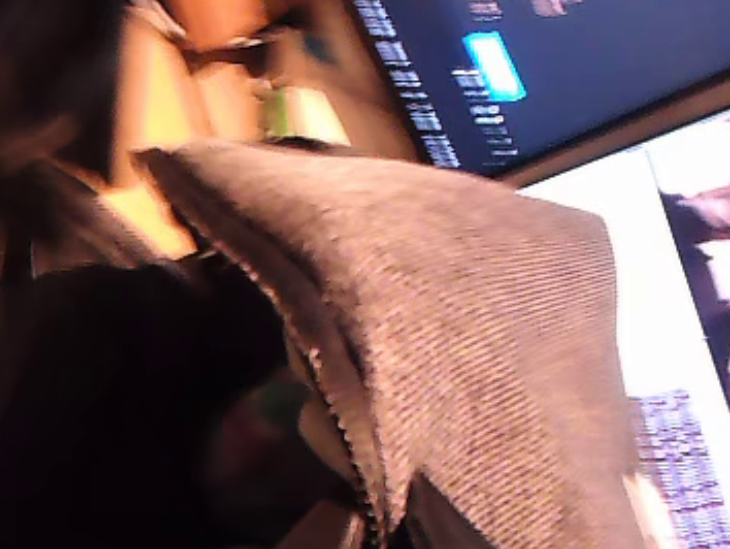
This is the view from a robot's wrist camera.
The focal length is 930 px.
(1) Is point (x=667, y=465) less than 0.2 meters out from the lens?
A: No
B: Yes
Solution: A: No
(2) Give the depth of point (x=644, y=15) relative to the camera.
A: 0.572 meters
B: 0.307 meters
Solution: A: 0.572 meters
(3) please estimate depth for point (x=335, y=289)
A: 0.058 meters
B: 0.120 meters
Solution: B: 0.120 meters
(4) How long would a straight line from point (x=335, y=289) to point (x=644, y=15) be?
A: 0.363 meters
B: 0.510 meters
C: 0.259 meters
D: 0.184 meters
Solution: B: 0.510 meters
